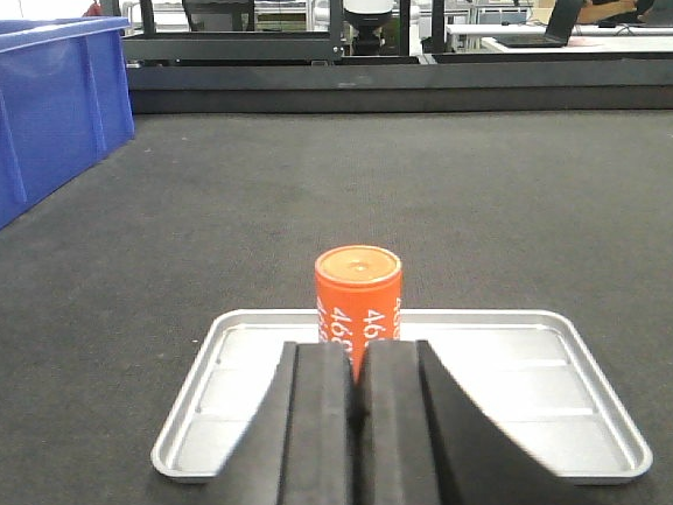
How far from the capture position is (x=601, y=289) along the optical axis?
432mm

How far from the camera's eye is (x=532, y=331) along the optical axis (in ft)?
1.259

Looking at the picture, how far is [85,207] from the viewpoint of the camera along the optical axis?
615mm

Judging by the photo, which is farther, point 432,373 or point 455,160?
point 455,160

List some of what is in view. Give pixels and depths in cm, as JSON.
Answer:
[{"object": "silver tray", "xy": [537, 371], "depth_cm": 34.8}, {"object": "orange capacitor", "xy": [357, 300], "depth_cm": 28.6}]

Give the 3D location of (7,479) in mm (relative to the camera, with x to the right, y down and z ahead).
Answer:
(-159, 110, 290)

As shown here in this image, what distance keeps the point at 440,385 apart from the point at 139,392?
11.39 inches

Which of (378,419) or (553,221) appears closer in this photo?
(378,419)

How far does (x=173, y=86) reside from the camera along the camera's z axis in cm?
99.1

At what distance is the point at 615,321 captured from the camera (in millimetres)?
394

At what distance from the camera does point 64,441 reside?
313 mm

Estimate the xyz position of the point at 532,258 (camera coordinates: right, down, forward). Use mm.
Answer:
(165, 5, 483)

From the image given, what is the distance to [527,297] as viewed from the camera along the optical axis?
427mm

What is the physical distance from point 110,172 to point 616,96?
30.94 inches

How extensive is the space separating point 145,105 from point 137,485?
846 mm

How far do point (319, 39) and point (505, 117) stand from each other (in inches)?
34.52

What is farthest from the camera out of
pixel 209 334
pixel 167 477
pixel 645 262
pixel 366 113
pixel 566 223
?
pixel 366 113

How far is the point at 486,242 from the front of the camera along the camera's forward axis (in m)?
0.514
